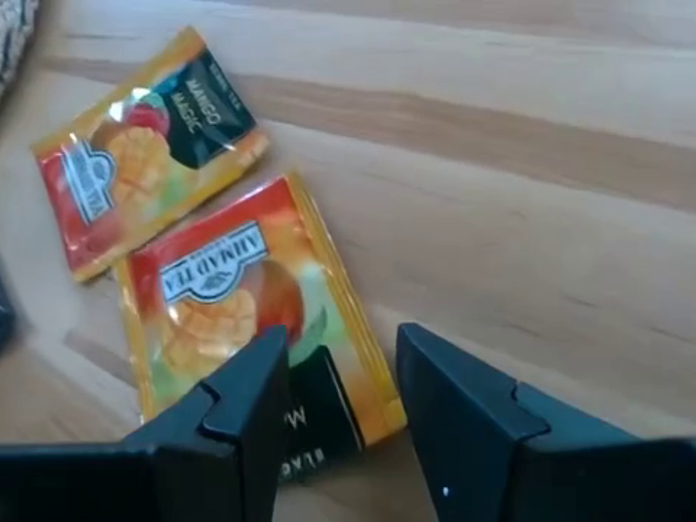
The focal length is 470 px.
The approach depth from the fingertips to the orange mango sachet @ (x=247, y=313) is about 0.5 in.
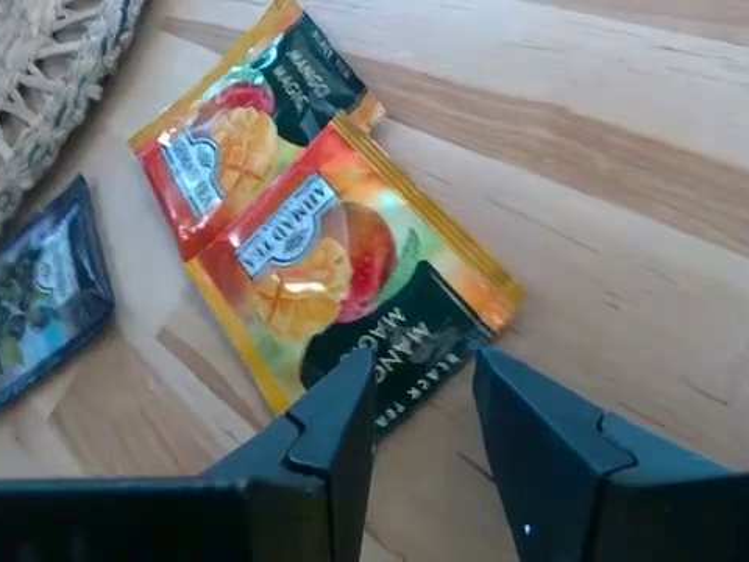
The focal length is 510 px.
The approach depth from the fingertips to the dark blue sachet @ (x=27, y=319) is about 2.4 in.
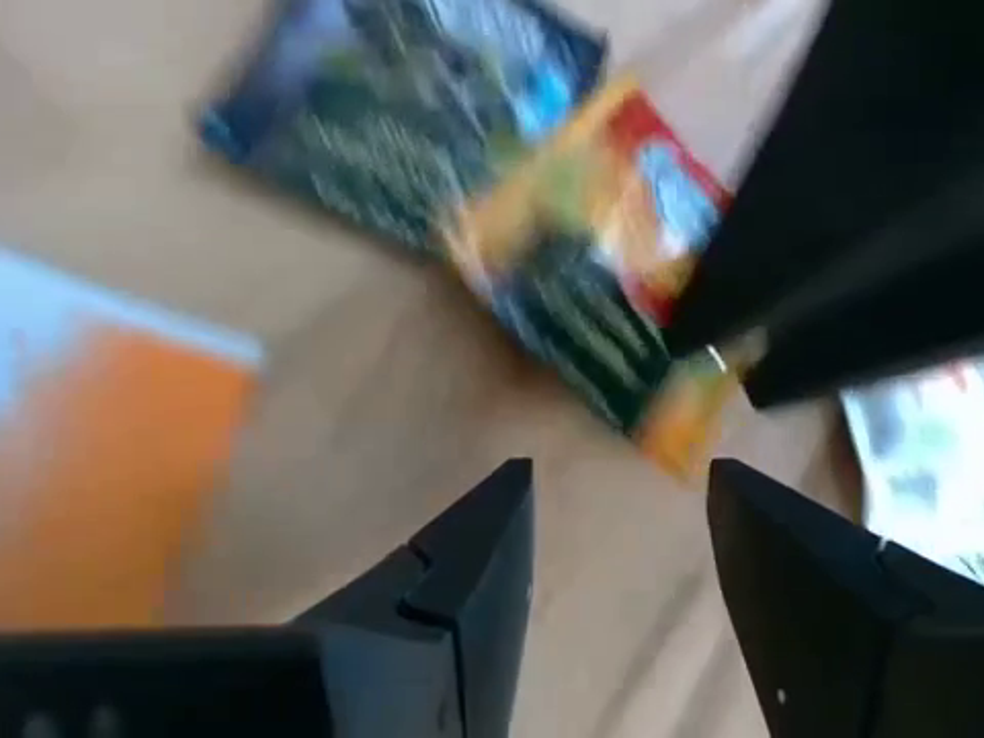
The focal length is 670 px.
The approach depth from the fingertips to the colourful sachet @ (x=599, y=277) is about 1.5 in.
